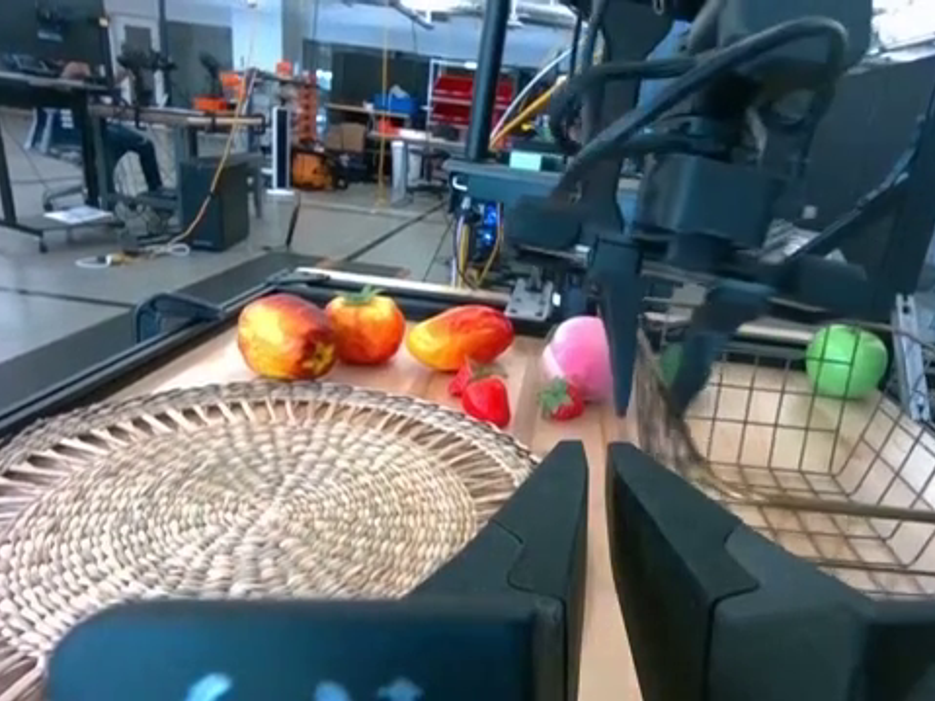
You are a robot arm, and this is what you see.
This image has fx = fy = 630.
Q1. What would it take, sideways and vertically, for the arm to point at the basket at (928, 487)?
A1. Right 0.243 m; down 0.163 m.

Q2. Is the woven tray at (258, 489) inside 0.41 m of the manipulator's finger tips? Return a boolean.
A2. True

Q3. Determine the axial distance between the fingertips and the basket at (928, 487).
A3. 0.263 m.

